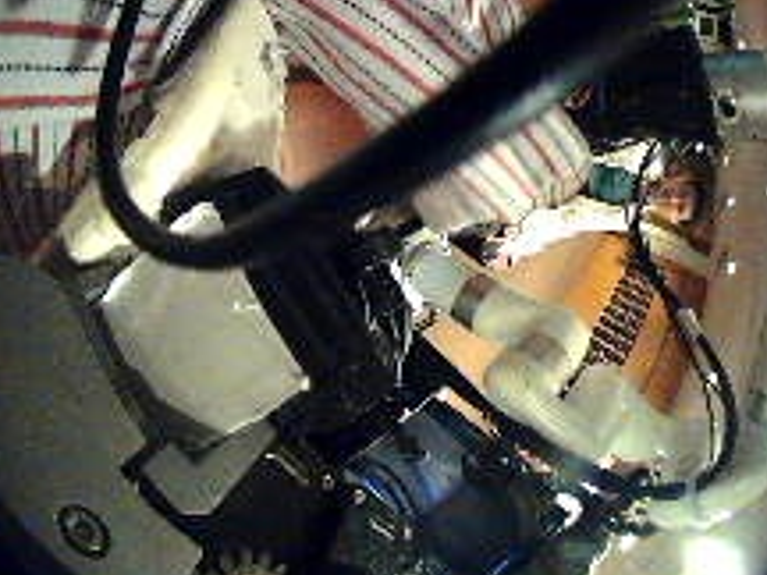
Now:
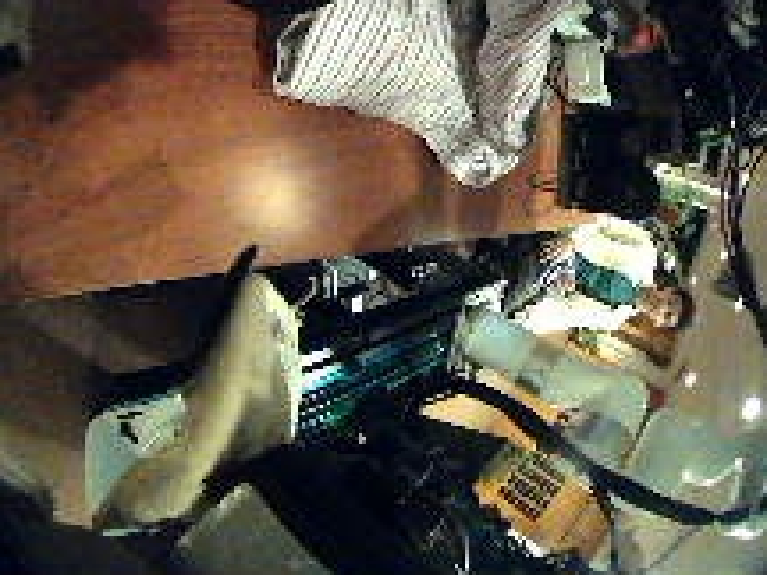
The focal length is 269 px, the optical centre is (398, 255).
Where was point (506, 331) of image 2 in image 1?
[441, 270]
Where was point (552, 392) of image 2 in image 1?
[482, 329]
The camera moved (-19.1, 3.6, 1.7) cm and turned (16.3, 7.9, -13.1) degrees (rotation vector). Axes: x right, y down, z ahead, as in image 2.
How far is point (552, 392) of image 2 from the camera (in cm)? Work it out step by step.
Same point in image 1: (482, 329)
Lens distortion: too large to triangulate
Depth ≈ 33.2 cm
